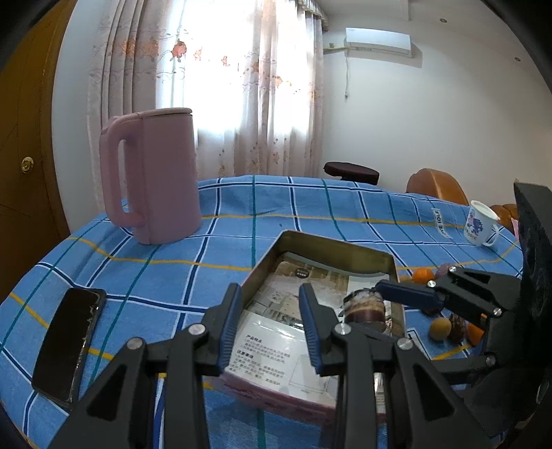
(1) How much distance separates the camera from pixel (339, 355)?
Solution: 2.6 in
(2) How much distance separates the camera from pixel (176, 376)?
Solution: 2.0 in
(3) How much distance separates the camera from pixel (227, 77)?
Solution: 39.1 in
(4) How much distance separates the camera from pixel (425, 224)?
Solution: 16.2 in
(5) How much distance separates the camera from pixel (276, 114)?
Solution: 59.5 in
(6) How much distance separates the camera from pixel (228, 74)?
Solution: 38.7 in
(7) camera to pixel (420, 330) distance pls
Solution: 6.9 in
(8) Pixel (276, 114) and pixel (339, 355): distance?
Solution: 69.9 in
